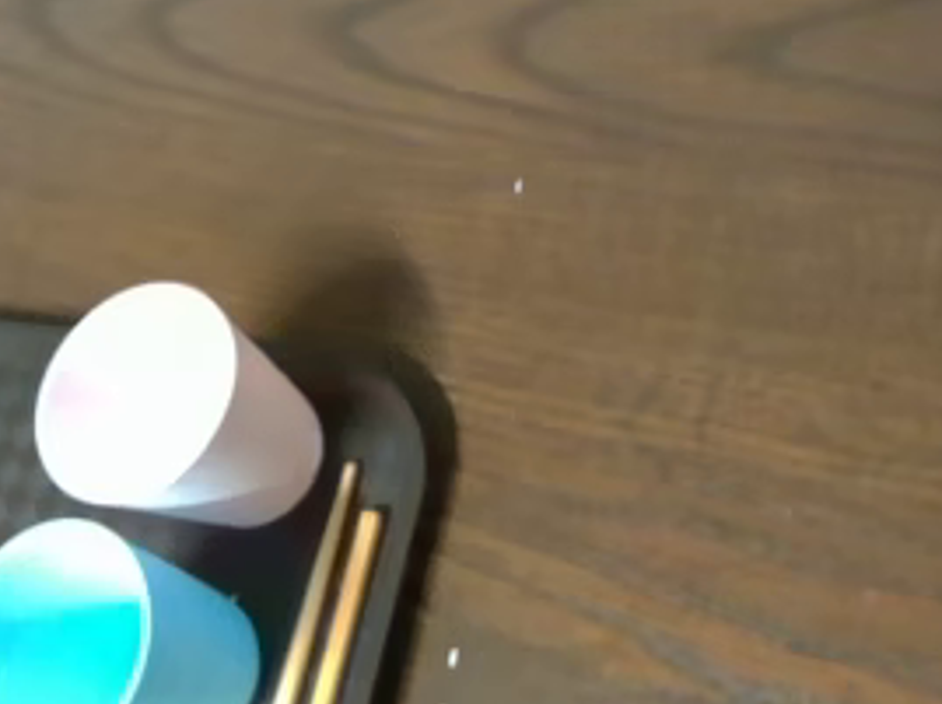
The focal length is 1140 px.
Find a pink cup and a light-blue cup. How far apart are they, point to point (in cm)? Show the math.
Pink cup: at (183, 436), depth ≈ 37.1 cm
Light-blue cup: at (96, 621), depth ≈ 39.4 cm
Gap in the image plane ≈ 7.7 cm
Depth gap = 39.4 − 37.1 = 2.3 cm
Distance = √(gap in the image plane² + depth gap²) = √(7.7² + 2.3²) = 8.0 cm
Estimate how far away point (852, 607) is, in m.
0.364
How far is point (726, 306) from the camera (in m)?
0.418
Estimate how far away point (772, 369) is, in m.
0.403
